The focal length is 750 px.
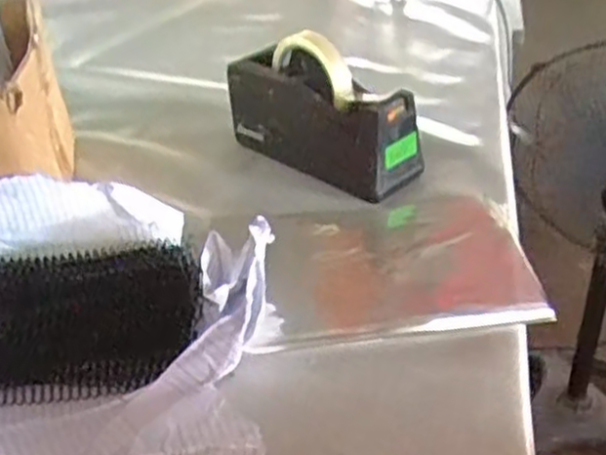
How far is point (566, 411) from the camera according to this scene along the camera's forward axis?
1392mm

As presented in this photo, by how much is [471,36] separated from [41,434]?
751 mm

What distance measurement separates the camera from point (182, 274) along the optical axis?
585mm

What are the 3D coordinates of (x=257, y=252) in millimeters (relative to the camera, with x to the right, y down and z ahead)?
(-32, 17, 524)

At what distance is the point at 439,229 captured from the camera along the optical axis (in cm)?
64.7

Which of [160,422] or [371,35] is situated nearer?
[160,422]

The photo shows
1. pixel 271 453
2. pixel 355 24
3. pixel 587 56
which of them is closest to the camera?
pixel 271 453

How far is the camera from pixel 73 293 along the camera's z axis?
1.910 feet

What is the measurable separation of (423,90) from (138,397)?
21.19 inches

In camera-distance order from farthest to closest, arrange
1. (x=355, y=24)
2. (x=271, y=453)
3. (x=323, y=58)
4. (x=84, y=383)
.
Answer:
(x=355, y=24)
(x=323, y=58)
(x=84, y=383)
(x=271, y=453)

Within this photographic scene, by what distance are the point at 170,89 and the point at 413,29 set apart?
35.1 cm

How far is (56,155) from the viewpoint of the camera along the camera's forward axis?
0.692 meters

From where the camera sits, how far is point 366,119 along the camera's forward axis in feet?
2.190

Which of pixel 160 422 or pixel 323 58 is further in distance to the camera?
pixel 323 58

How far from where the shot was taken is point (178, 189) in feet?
2.389

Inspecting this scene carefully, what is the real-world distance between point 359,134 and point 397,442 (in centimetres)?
29.8

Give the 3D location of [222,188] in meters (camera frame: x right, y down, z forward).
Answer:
(-0.078, -0.037, 0.729)

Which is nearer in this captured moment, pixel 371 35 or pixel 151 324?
pixel 151 324

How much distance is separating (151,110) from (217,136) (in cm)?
11.1

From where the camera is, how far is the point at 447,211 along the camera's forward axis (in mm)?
667

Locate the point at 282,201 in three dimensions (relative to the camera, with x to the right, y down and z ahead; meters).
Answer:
(-0.019, -0.024, 0.697)

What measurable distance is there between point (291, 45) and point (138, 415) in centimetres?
38.4

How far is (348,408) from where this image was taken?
496mm
